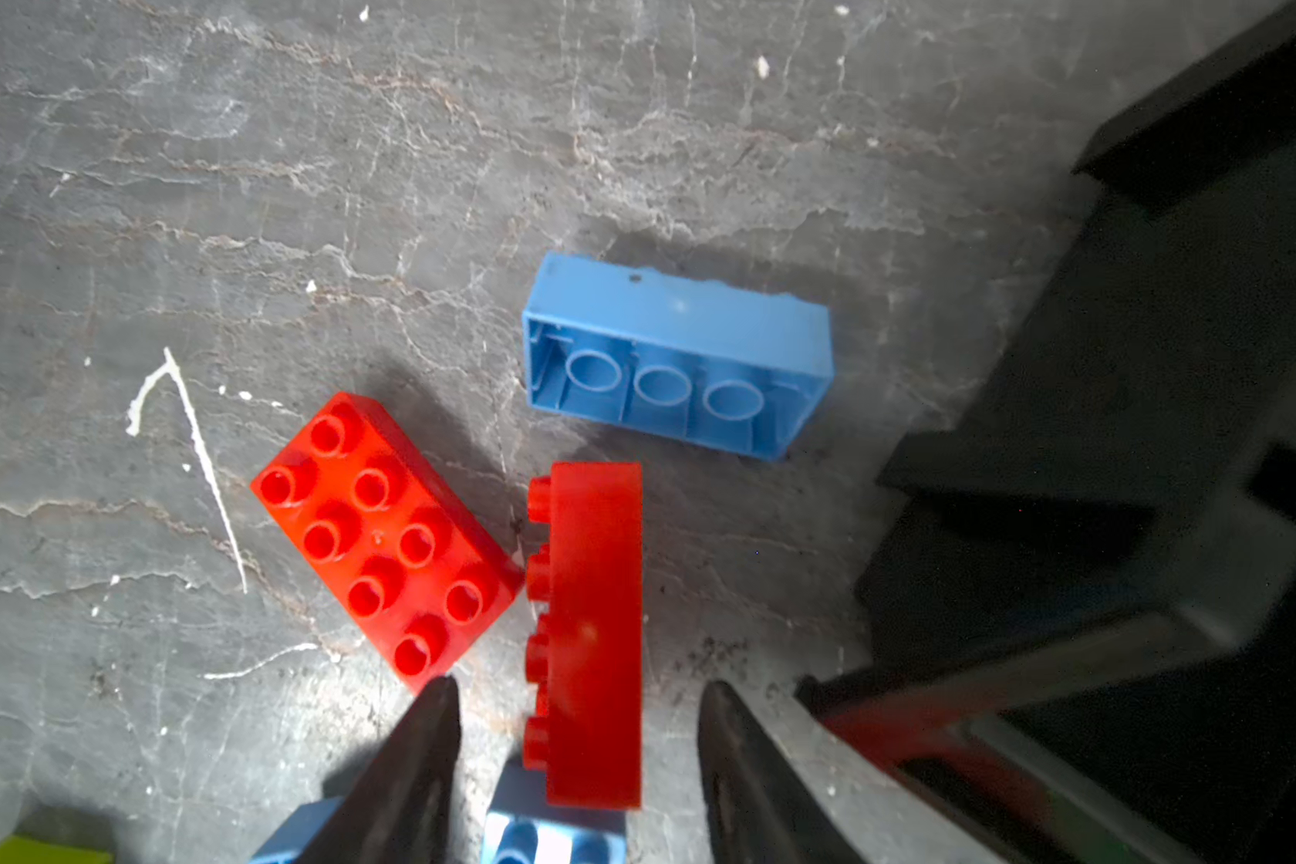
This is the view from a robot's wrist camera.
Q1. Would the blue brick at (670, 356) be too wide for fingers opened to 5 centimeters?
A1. No

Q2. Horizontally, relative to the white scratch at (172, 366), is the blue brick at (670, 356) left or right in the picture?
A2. Right

